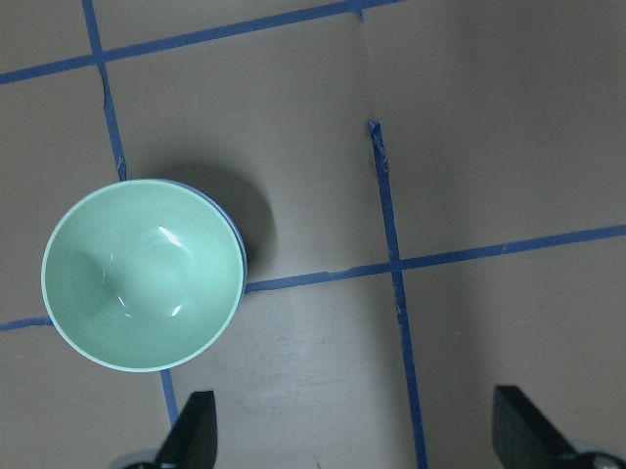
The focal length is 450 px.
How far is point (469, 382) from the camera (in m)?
0.437
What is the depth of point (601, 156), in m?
0.406
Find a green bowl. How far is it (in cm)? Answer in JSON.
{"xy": [144, 264], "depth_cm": 42.4}
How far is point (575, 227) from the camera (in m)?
0.415
